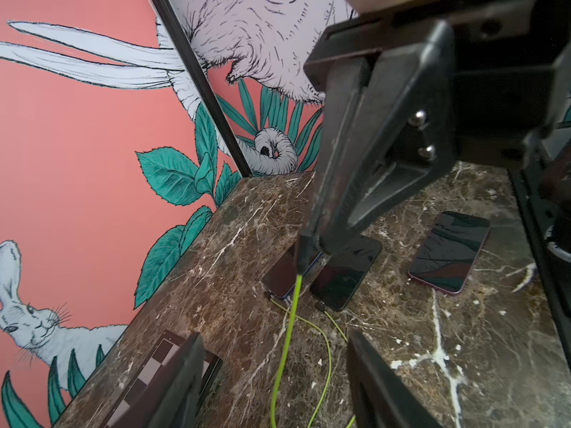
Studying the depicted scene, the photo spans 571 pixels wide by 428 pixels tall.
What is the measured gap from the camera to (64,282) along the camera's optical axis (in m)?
0.477

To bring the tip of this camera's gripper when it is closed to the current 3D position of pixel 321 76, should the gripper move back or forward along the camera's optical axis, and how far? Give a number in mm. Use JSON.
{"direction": "forward", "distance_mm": 34}

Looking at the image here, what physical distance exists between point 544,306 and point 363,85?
1.260ft

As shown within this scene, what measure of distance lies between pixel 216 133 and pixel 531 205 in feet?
2.655

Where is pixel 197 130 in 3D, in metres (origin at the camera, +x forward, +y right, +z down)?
(0.764, -0.289, -0.256)

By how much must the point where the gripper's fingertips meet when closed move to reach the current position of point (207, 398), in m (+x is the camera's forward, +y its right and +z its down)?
(-0.014, -0.022, 0.011)

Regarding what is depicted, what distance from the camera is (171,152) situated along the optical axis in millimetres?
684

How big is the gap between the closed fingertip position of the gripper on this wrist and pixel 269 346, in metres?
0.339

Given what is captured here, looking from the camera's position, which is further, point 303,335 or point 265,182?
point 265,182

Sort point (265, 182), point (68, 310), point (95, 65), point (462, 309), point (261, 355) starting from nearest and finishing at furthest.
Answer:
point (462, 309), point (261, 355), point (68, 310), point (95, 65), point (265, 182)

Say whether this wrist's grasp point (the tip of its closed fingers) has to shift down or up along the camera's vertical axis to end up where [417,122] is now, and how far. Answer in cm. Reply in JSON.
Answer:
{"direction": "up", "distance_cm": 8.3}

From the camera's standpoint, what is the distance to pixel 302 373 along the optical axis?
0.352 m

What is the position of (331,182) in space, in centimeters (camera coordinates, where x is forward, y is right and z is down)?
(10.6, 1.9, -1.3)

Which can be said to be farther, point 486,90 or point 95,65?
point 95,65

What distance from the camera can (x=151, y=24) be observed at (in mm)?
634

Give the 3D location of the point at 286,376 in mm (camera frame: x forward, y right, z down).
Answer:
(357, -1, 222)

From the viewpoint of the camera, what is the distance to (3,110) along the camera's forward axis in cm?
40.1

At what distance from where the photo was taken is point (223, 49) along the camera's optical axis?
2.194 ft

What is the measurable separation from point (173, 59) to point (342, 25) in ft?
2.472

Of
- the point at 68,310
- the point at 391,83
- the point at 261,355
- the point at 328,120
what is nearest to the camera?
the point at 391,83

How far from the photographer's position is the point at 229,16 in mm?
605

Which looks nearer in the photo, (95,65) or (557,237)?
(557,237)

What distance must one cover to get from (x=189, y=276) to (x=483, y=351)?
1.835 ft

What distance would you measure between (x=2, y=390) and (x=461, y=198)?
34.84 inches

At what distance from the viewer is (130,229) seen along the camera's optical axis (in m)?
0.590

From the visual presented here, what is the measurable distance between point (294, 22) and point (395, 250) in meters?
0.526

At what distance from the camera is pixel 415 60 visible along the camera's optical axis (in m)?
0.084
